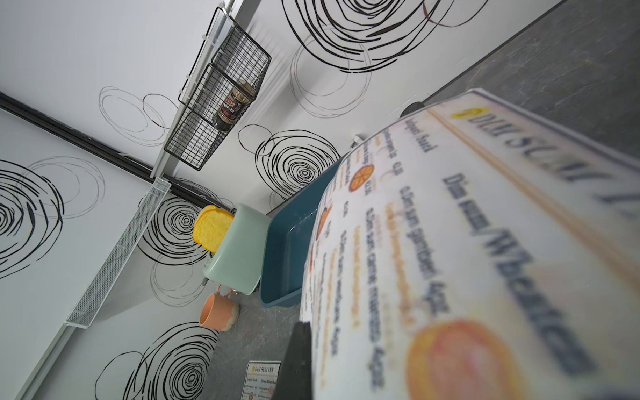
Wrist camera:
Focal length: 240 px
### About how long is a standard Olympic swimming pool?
An Olympic swimming pool is 50 metres long.

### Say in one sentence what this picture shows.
A curved printed menu is seen up close in a room with circle-patterned white walls, with a wire basket and some colourful containers in the background.

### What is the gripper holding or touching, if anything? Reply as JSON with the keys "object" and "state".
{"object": "printed menu sheet", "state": "appears to be held"}

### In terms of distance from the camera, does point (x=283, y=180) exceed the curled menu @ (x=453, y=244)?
Yes

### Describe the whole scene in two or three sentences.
A tilted view shows a room with white walls covered in black and grey scribbled circles, above a grey floor. A large printed sheet curves across the right side, close to the camera. Beyond it are several colourful containers, and a black wire basket is mounted on the wall.

